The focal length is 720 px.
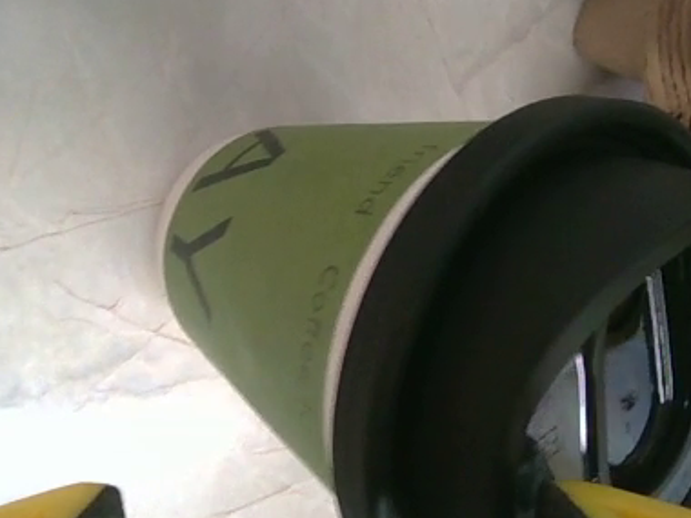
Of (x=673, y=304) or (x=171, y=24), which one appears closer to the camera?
(x=673, y=304)

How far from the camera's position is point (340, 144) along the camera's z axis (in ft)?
0.446

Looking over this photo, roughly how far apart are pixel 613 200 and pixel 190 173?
0.372 feet

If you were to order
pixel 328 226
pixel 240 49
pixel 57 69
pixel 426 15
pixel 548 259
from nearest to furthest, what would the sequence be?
pixel 548 259
pixel 328 226
pixel 57 69
pixel 240 49
pixel 426 15

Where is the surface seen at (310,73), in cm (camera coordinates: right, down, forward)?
(-1.0, -5.2, 19.9)

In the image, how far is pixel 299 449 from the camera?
0.111m

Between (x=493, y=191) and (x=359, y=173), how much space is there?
0.028 metres

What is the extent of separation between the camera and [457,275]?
9.3 centimetres

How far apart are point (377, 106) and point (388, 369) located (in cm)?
14.0

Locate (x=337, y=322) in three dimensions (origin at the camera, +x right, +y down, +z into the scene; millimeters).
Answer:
(-1, 9, 97)

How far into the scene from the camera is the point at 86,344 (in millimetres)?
178

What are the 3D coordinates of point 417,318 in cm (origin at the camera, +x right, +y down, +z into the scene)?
(0.9, 0.7, 9.0)

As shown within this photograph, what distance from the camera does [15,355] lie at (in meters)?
0.168

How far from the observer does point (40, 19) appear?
155mm

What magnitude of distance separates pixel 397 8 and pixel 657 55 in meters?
0.080

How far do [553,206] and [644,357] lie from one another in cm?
3.9

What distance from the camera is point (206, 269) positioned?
0.148 m

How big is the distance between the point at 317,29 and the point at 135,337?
9.7 centimetres

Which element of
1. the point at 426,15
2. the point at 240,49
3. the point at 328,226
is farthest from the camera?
the point at 426,15

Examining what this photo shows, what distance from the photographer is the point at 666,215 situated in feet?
0.303

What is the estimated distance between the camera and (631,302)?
11.2cm

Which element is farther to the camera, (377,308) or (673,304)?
(673,304)

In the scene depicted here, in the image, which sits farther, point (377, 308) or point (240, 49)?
point (240, 49)
